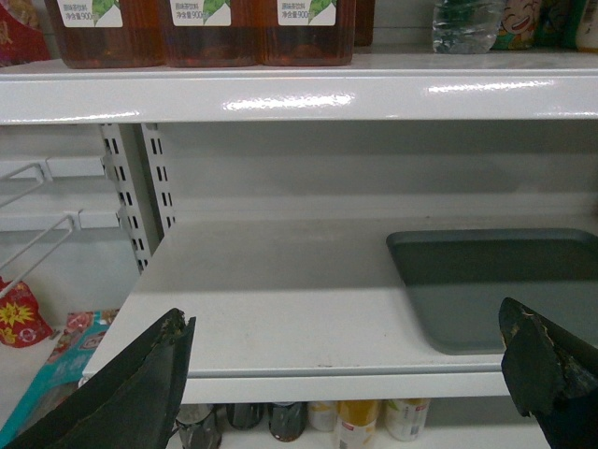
Along the camera's viewing axis, the point at 545,38 is 0.453 metres out.
The distance from the camera to the point at 362,405 is 0.537 metres.
Along the camera's viewing axis, the point at 234,376 is 0.395 metres out.
